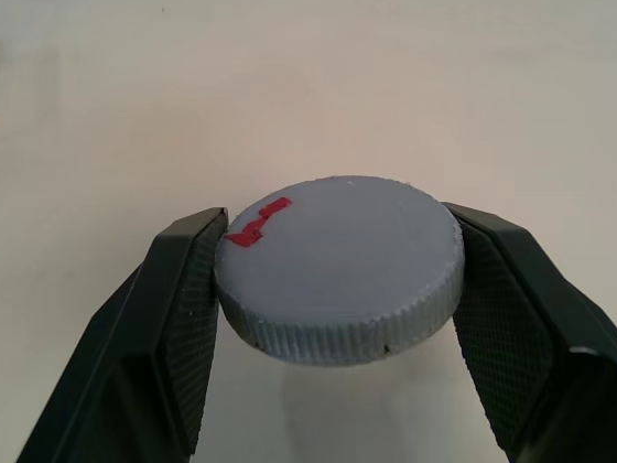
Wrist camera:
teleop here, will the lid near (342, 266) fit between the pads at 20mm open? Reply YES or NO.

NO

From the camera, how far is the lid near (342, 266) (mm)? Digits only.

77

